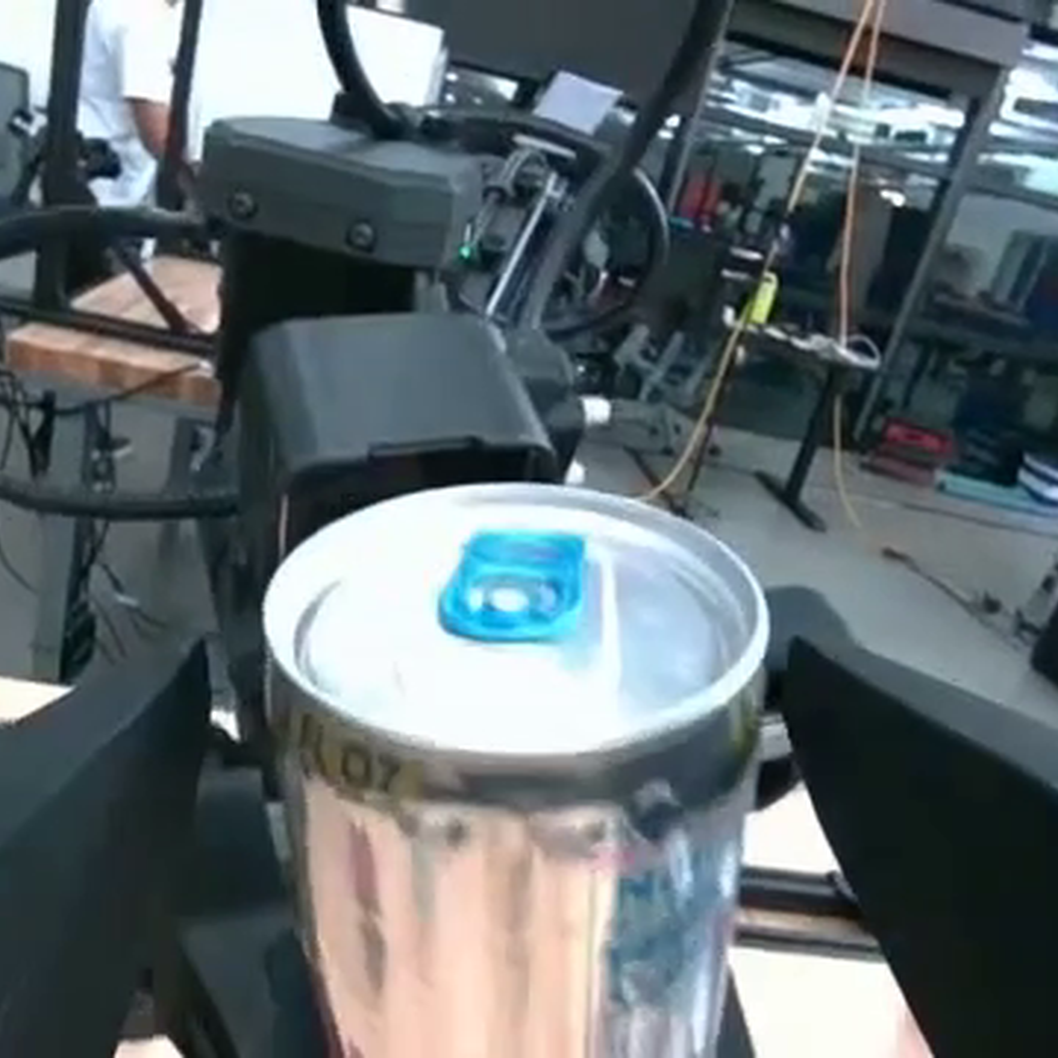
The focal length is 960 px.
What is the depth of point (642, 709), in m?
0.091
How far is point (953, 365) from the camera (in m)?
4.682
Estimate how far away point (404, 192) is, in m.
0.196
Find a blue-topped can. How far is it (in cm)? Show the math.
Pixel: (515, 627)
Edge pixels: (280, 771), (750, 771)
Size in the image = 750 - 280 = 470 px
Actual size ≈ 4.7 cm
Depth = focal length * actual size / size in the image = 960 * 4.7 / 470 = 9.6 cm
